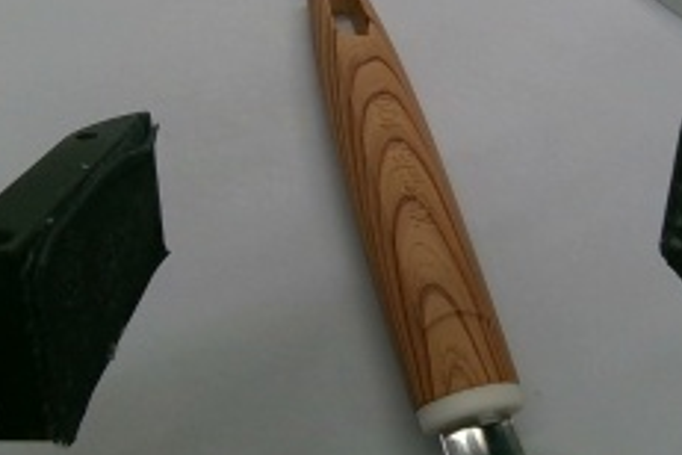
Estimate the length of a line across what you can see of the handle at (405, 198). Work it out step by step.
Physical size ~ 2.1 cm
Edges: (359, 213), (449, 185)
Apparent size = sqrt((449 - 359)**2 + (213 - 185)**2) = 94 px
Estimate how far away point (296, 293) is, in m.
0.14
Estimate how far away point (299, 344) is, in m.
0.14
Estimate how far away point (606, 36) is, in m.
0.19
